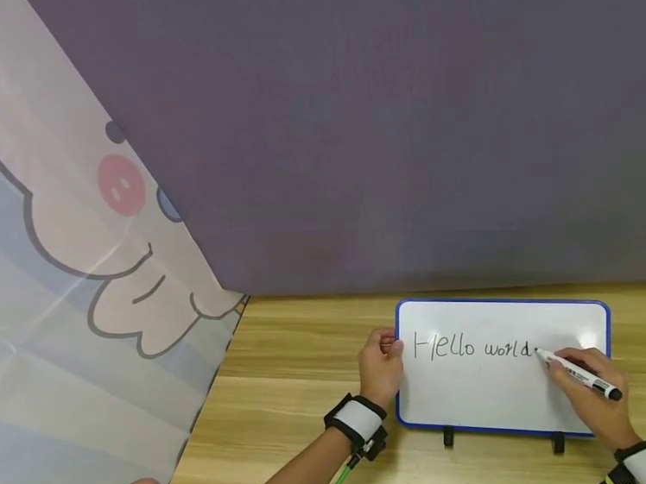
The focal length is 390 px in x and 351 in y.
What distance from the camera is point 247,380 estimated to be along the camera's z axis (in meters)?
0.69

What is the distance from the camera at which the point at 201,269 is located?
701 mm

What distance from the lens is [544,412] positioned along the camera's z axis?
48.7cm

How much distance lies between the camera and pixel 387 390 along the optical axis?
476 mm

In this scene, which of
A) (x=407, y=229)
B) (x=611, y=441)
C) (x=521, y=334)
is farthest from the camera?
(x=407, y=229)

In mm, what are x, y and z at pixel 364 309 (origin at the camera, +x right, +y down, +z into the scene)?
(82, 149, 762)

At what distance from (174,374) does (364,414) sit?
330 mm

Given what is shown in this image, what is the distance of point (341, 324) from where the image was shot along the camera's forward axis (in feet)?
2.43

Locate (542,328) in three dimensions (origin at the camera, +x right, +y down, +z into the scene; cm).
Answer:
(30.8, 13.4, 50.1)

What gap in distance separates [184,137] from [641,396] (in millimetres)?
766

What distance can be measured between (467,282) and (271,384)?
39.8 centimetres

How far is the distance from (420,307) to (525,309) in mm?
150

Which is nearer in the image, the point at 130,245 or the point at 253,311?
the point at 130,245

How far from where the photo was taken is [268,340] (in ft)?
2.45

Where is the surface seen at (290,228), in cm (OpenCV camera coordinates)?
(-4.8, -2.2, 63.2)

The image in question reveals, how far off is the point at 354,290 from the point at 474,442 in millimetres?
351

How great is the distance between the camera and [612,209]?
536mm

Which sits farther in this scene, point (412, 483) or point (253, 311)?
point (253, 311)

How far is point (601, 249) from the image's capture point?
1.889ft

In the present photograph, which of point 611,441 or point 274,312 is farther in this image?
point 274,312

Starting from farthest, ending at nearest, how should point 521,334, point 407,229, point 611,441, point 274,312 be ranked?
point 274,312, point 407,229, point 521,334, point 611,441

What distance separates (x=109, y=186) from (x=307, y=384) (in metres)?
0.42

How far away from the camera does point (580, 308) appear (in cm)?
49.0
